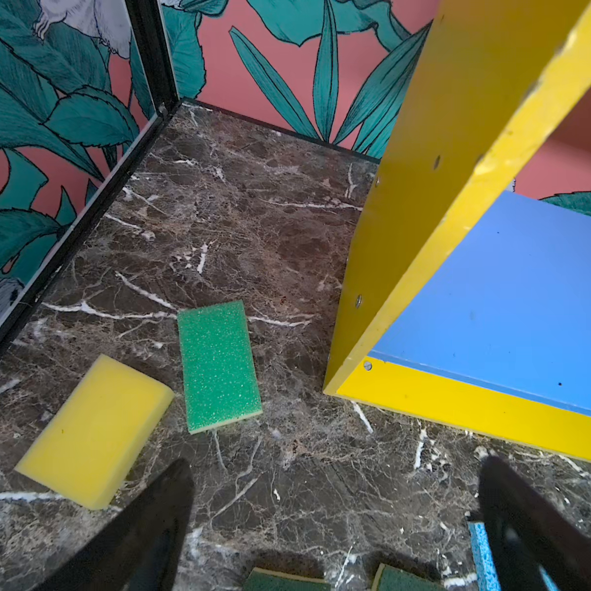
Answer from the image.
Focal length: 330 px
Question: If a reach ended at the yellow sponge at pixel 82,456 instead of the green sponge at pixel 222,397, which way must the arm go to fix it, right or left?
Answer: right

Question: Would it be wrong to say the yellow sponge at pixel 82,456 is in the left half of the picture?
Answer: no

